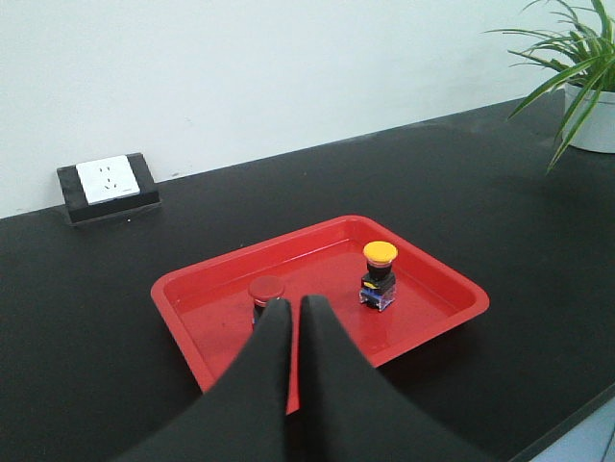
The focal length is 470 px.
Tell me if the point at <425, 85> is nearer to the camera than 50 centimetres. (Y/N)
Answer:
N.
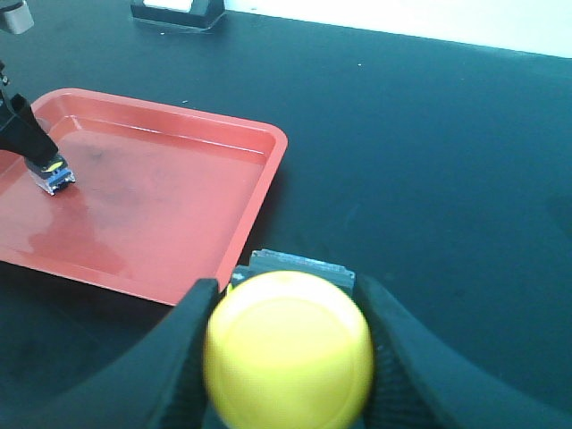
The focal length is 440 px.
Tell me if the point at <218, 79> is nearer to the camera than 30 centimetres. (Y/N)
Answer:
N.
